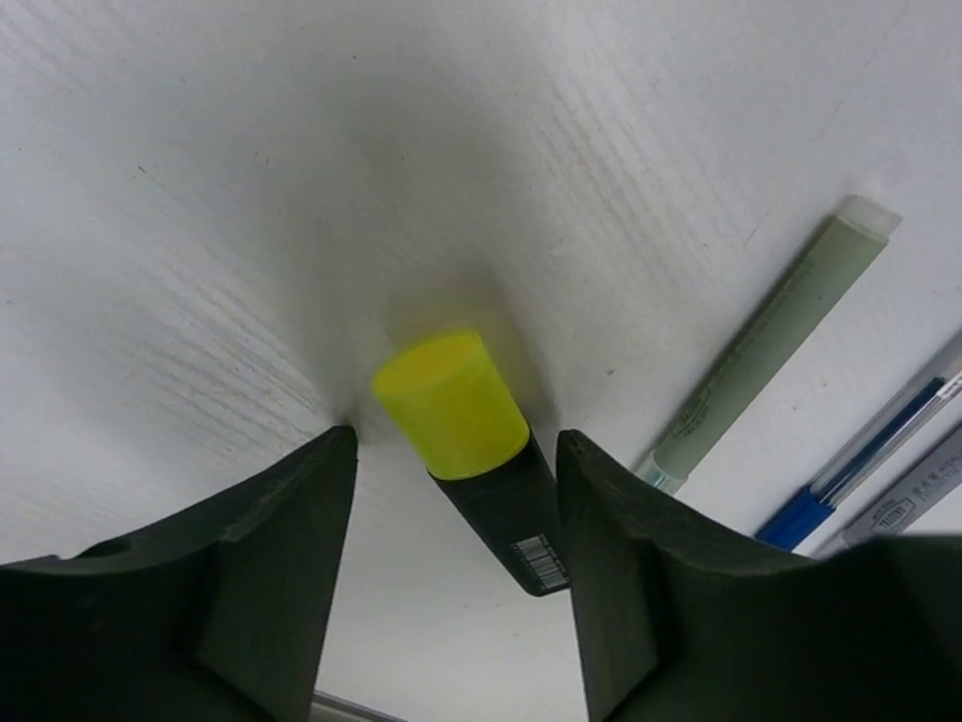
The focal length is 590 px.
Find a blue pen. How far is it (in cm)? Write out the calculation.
Location: (934, 387)
Opposite edges: (857, 434), (883, 460)
Size in the image = √((883 - 857)² + (460 - 434)²) = 37 px
Physical size ≈ 1.0 cm
Distance = focal length · physical size / size in the image = 590 · 1.0 / 37 = 15.9 cm
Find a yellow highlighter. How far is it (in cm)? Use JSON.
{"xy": [442, 390], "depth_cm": 12.0}
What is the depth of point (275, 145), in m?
0.100
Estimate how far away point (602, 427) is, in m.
0.156
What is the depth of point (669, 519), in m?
0.086
